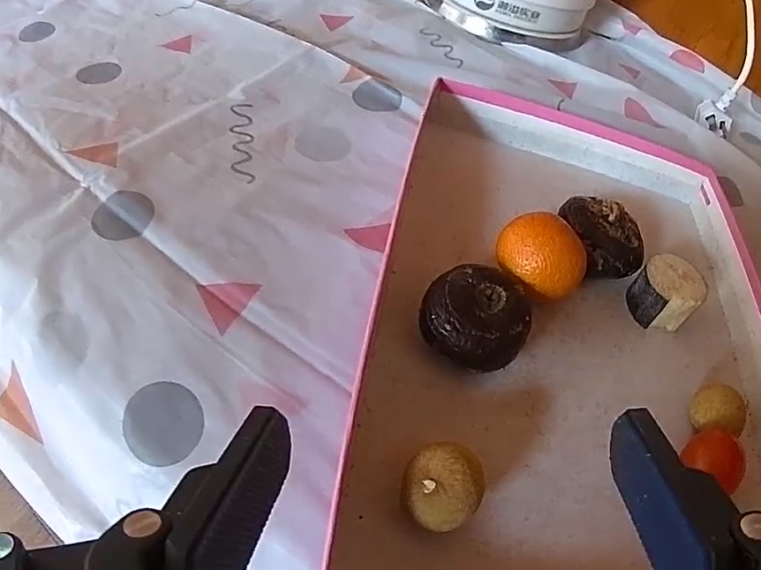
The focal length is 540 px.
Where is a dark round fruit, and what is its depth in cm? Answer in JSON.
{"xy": [475, 313], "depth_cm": 19.4}
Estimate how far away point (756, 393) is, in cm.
22.6
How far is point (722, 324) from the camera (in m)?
0.263
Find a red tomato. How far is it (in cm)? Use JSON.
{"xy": [715, 453], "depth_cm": 17.9}
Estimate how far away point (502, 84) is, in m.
0.355
